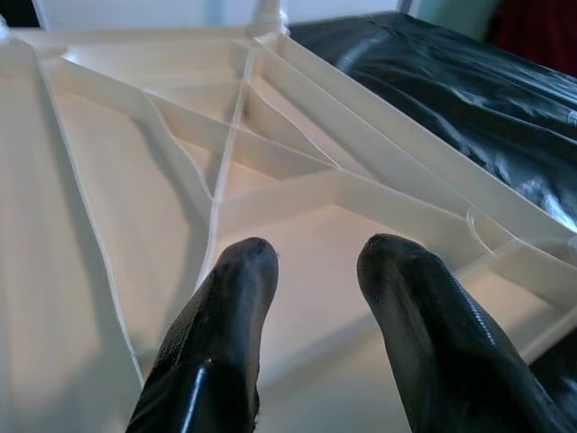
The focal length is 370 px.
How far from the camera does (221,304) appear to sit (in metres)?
0.068

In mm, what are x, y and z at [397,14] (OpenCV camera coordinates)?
(243, -462, 837)

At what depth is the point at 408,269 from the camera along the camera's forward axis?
0.251 feet

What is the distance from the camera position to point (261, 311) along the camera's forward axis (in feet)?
0.266

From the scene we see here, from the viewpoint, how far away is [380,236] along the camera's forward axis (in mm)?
97

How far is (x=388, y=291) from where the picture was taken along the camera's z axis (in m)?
0.081

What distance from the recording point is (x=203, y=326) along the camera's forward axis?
6.4 cm

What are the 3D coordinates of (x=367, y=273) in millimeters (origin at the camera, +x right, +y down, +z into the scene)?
(20, 14, 95)

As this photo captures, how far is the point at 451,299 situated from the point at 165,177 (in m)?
0.175

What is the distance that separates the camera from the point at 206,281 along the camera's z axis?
7.8 centimetres

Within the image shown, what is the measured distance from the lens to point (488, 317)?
0.208 ft

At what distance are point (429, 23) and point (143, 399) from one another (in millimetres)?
944

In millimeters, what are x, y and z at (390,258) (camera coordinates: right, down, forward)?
(23, 9, 83)

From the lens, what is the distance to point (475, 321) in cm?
6.1
